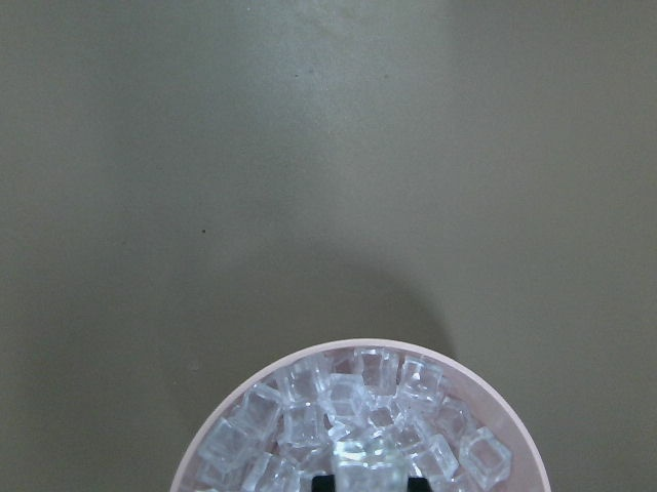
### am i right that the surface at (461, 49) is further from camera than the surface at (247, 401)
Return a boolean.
true

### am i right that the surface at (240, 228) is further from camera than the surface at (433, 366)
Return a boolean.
true

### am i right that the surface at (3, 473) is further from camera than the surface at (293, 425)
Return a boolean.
true

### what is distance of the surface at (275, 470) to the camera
272 mm

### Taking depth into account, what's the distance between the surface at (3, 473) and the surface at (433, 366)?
288 mm

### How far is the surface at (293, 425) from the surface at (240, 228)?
139 mm

